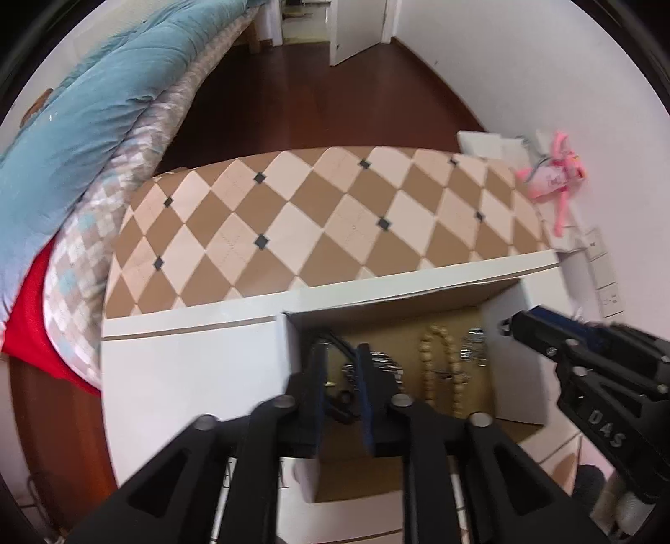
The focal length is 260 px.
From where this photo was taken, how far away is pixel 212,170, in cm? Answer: 27.3 cm or so.
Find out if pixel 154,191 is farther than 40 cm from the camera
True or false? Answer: False.
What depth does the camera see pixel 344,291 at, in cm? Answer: Close to 22.9 cm.
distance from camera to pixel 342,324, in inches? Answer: 7.7 in or so.
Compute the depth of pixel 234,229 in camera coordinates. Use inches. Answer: Somewhere near 9.7 in.
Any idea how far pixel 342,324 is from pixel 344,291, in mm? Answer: The distance is about 42 mm.
